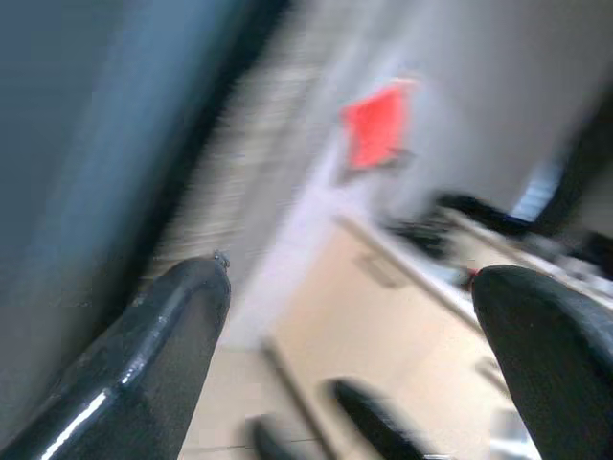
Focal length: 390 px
[request] Tell me the distance from the camera to the surface at (583, 410).
[reply] 63 mm
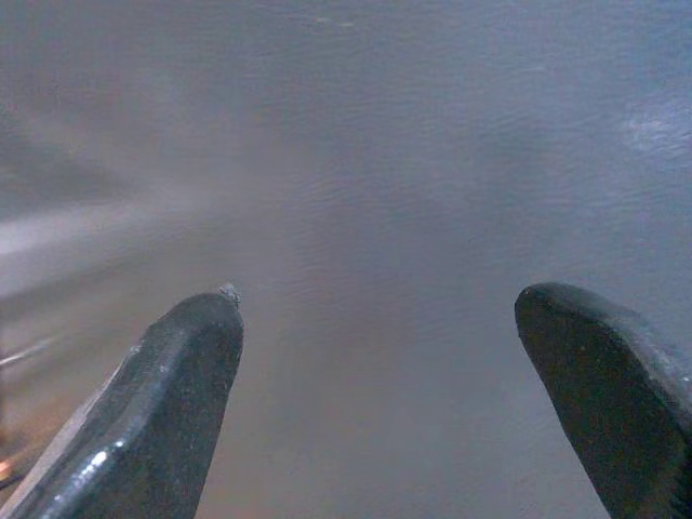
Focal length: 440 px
[request] Tell me the distance from the camera to the surface at (446, 195).
[reply] 171 mm
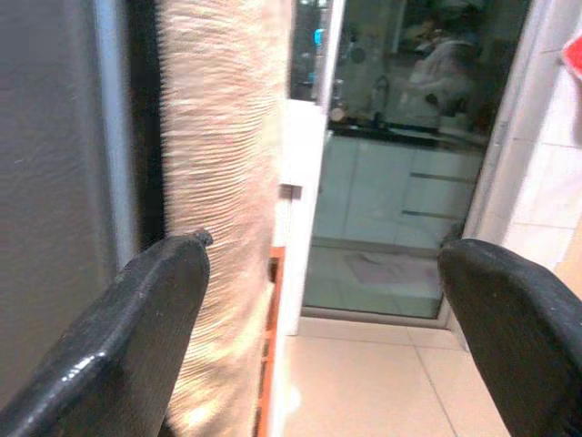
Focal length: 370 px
[request] Tell me the distance from the camera to the surface at (52, 88).
[reply] 109 mm
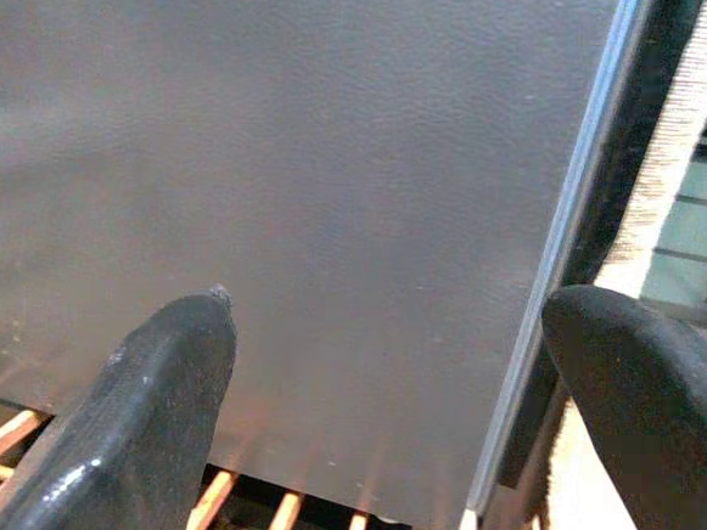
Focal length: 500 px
[request] Tell me the distance from the camera to the surface at (430, 243).
[reply] 230 mm
